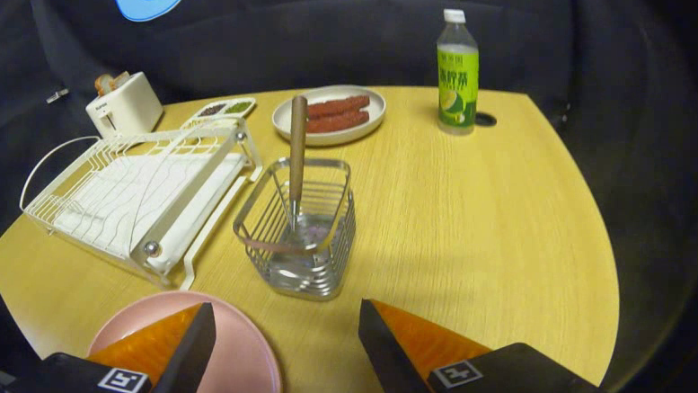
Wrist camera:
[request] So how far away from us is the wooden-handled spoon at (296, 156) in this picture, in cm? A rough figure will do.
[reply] 23 centimetres
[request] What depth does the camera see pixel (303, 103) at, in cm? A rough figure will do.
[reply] 23 centimetres
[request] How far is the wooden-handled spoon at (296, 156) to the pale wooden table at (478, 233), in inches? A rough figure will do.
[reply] 8 inches
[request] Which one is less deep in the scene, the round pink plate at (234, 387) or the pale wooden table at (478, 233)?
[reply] the round pink plate
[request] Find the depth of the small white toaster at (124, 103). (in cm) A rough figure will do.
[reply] 47 centimetres
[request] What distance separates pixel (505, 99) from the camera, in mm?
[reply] 486 millimetres
